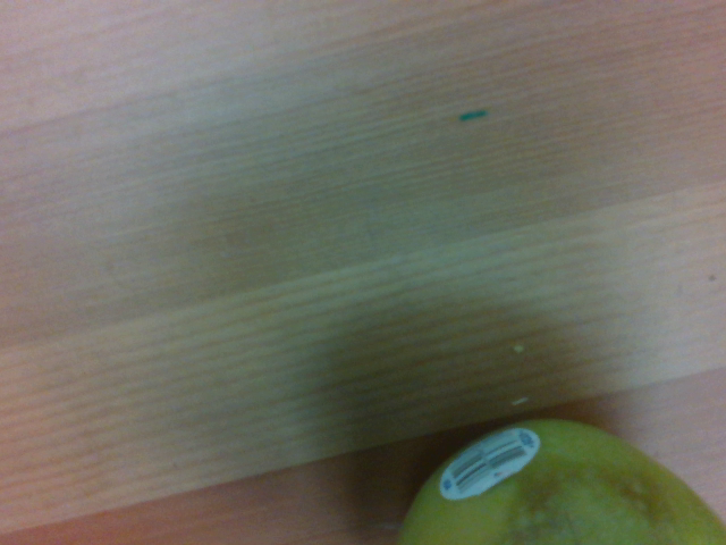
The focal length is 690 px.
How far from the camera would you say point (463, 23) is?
0.415 feet

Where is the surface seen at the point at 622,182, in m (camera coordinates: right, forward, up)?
(0.052, 0.139, 0.017)

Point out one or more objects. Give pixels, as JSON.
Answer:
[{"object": "apple", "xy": [568, 488]}]

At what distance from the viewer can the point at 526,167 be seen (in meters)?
0.137

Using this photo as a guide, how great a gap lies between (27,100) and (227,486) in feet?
0.297

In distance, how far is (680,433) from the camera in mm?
161

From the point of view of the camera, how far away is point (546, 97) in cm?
13.2

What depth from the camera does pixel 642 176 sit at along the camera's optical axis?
0.139 metres

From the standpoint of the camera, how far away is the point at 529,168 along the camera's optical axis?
137 millimetres

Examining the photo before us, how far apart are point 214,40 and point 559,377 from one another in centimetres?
10.0

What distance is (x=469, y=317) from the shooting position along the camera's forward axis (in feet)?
0.481

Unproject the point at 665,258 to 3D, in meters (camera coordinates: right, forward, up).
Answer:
(0.063, 0.146, 0.002)

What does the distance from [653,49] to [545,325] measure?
0.059 meters

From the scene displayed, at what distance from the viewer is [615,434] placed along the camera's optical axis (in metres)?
0.159
